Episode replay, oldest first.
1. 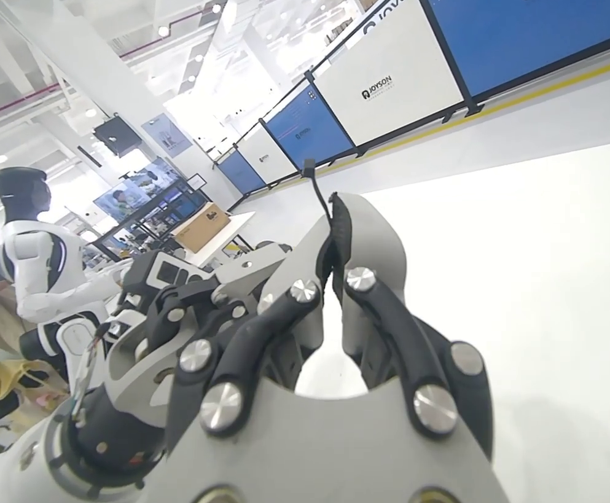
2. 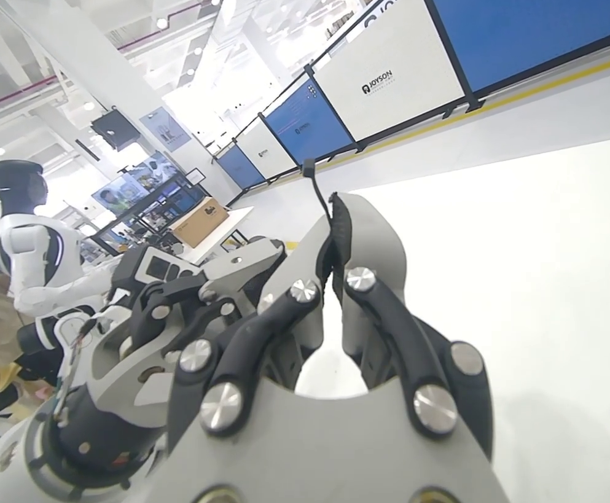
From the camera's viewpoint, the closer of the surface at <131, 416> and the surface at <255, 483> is the surface at <255, 483>.
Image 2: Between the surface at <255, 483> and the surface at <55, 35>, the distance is 4.96 metres.
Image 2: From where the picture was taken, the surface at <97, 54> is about 3.57 metres away.
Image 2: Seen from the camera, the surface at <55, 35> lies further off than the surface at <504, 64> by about 1.80 metres.
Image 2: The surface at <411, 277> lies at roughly 0.35 metres from the camera.
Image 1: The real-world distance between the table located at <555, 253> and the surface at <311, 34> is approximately 6.14 metres.
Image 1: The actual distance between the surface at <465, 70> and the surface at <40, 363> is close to 2.98 metres.
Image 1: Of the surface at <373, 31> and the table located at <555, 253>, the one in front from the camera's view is the table located at <555, 253>.
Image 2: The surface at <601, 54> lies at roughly 1.21 metres from the camera.
